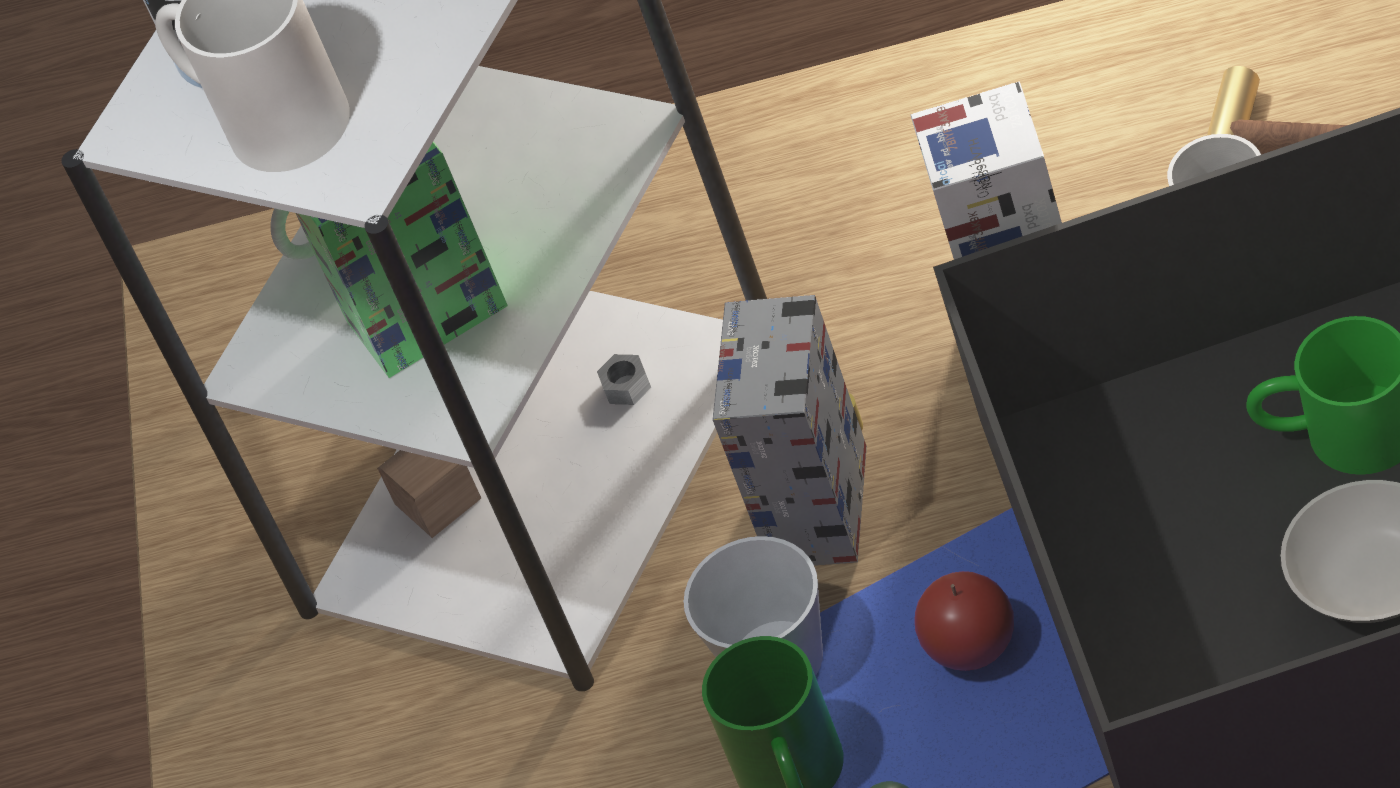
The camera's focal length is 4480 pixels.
Prompt: How long would a straight line from the cube at (429, 489) to the box at (790, 427) be? Tell me briefly.
Response: The distance is about 1.0 feet.

Prompt: Depth to the spot at (735, 557), please. Tell me briefly.
Response: The depth is 9.8 feet.

Prompt: Not the pixel distance, the real one: how far is the mug at (1343, 395) from the spot at (398, 711)? Tell me briefly.
Response: 2.2 feet

Prompt: What depth does the camera see the spot at (1331, 165) at? Tell me briefly.
Response: The depth is 9.8 feet.

